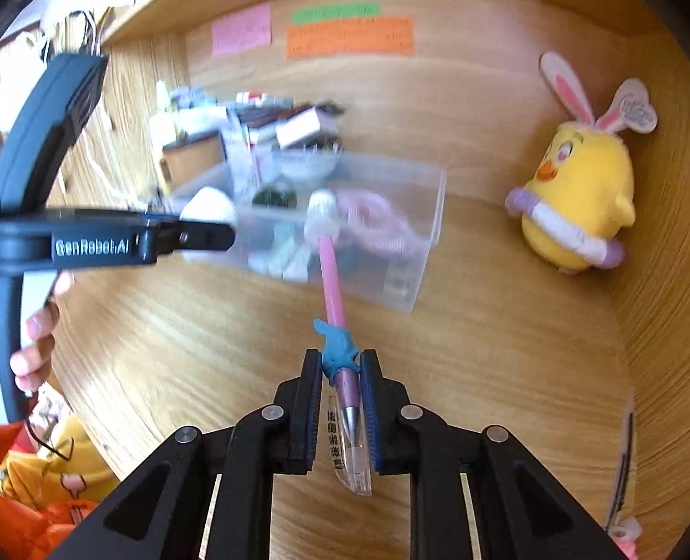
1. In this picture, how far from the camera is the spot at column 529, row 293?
239 mm.
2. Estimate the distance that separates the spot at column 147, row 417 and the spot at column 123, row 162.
484 mm.
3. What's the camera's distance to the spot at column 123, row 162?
375 mm.
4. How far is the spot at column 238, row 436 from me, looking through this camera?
62 mm.
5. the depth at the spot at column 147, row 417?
147 mm.
